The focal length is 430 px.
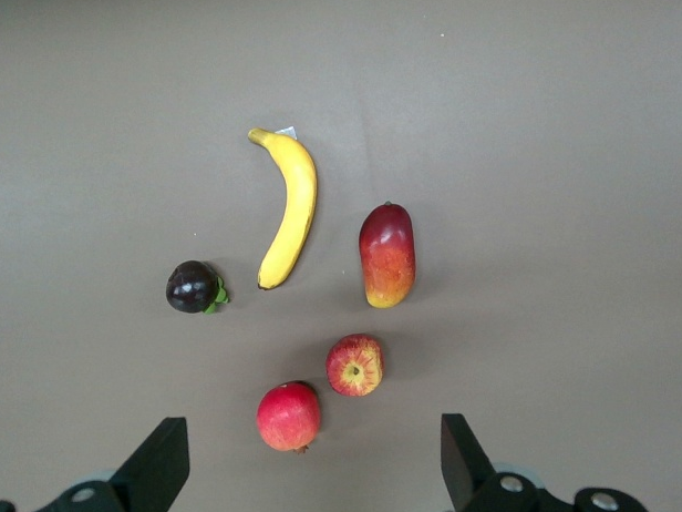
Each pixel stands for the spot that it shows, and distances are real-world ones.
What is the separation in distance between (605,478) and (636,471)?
40mm

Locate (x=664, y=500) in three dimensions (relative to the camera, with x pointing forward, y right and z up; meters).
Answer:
(0.554, 0.427, -0.322)

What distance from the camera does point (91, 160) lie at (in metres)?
0.535

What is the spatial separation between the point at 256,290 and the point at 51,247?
0.272 meters

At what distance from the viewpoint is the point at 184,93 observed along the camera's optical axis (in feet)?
1.697

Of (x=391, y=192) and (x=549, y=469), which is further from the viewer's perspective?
(x=549, y=469)

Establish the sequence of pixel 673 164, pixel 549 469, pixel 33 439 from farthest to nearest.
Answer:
pixel 33 439 → pixel 549 469 → pixel 673 164

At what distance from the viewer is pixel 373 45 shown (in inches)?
19.60

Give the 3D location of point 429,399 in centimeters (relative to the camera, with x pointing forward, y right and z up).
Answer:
(55.4, 11.5, -18.7)

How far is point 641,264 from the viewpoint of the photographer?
513 mm

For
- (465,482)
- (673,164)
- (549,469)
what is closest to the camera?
(465,482)

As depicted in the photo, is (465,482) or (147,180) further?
(147,180)

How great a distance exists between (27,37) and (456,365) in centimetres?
66.0

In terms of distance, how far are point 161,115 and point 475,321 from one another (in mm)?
462

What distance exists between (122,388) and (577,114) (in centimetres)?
67.0

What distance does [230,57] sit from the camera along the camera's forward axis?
1.669 feet

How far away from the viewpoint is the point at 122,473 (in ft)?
0.377

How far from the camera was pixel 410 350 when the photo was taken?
546 mm

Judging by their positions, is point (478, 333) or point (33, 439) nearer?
point (478, 333)

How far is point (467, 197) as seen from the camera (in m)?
0.515

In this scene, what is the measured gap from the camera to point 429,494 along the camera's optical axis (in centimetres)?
57.3

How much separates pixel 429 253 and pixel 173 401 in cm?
39.3

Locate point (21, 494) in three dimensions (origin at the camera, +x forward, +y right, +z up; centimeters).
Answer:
(60.7, -45.6, -34.1)
